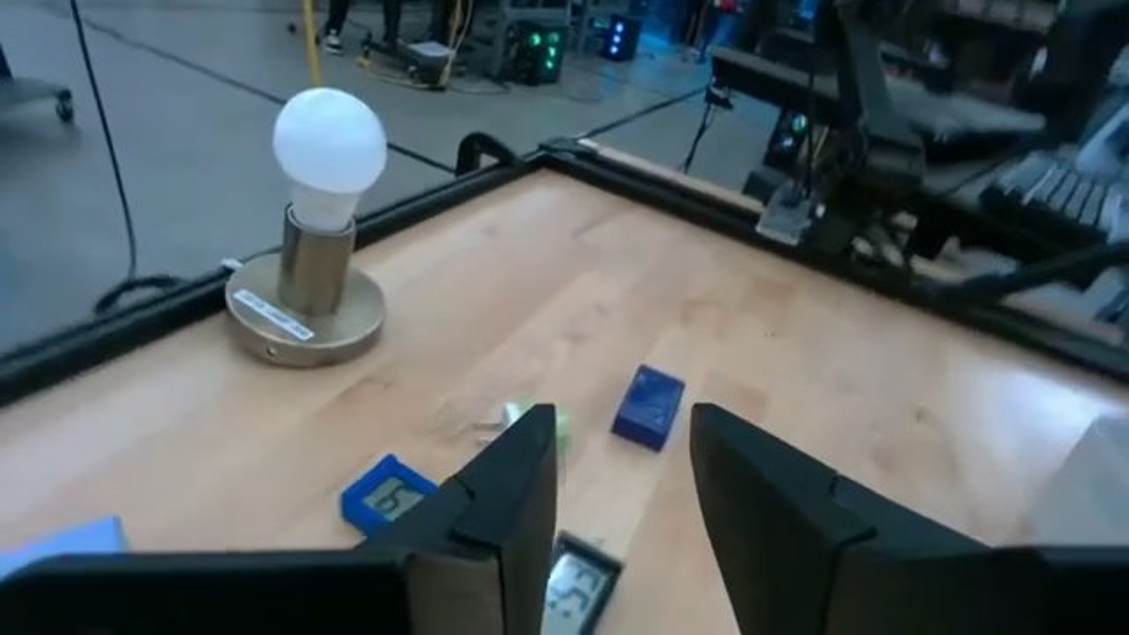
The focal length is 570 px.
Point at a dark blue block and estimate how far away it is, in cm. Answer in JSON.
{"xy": [648, 406], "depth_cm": 36.9}
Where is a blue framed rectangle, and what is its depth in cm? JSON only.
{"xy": [385, 493], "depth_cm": 28.0}
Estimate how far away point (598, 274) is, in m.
0.542
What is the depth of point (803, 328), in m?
0.537
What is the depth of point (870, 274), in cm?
64.2
